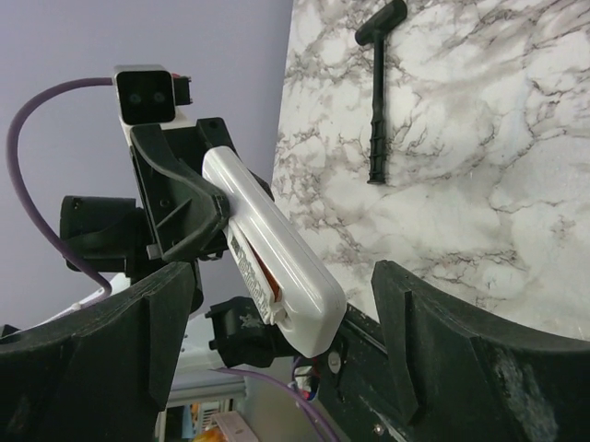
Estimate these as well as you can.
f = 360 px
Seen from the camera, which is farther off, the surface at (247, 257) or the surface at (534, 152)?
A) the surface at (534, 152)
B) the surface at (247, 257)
A)
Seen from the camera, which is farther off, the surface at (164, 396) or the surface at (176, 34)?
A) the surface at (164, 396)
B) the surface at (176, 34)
B)
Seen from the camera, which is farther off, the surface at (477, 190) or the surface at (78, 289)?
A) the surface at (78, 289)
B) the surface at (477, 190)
A)
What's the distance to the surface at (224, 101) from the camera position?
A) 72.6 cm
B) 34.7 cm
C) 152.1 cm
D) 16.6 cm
A)
